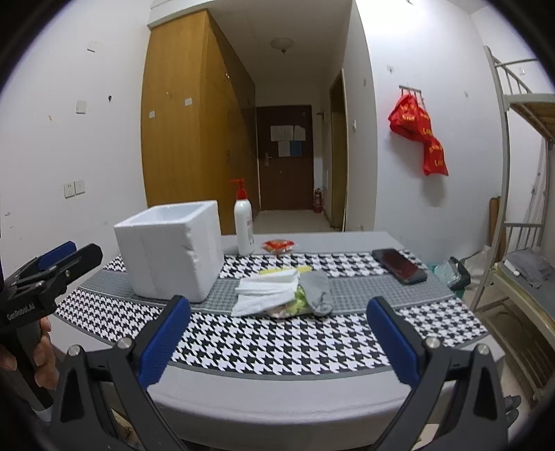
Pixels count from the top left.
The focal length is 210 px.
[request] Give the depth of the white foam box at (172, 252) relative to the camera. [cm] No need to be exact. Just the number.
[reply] 33
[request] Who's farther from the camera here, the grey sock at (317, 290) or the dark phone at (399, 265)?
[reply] dark phone
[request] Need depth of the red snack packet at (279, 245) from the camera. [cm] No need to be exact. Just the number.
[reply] 56
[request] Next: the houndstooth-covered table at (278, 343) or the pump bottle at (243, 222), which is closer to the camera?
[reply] houndstooth-covered table
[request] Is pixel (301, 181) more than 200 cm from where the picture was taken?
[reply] yes
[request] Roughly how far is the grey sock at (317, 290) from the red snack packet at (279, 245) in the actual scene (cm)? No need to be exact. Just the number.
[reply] 23
